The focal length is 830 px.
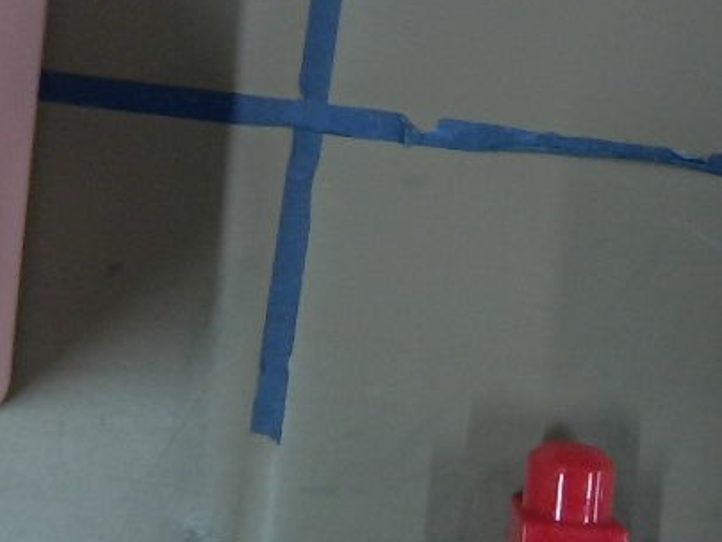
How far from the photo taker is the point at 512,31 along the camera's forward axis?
26.4cm

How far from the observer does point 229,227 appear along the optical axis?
271 millimetres

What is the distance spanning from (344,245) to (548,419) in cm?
8.7

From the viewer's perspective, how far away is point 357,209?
26.8cm

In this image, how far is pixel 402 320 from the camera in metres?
0.267

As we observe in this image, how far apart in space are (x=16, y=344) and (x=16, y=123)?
7.0 cm

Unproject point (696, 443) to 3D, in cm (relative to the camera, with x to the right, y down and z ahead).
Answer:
(10.8, 5.6, 26.1)

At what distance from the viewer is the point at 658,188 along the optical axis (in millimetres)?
261

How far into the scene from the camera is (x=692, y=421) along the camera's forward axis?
0.261 metres

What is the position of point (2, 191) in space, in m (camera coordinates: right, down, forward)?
(-0.105, -0.023, 0.252)

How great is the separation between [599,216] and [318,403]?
10.9 centimetres

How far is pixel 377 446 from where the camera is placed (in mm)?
268

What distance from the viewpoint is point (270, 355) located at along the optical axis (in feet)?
0.886

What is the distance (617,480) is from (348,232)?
118mm

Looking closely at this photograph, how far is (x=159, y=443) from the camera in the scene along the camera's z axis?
273mm

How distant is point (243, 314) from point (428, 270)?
6.1 centimetres

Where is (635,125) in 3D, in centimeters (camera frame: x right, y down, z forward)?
(8.9, -4.7, 26.2)

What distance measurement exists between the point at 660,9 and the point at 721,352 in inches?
4.44
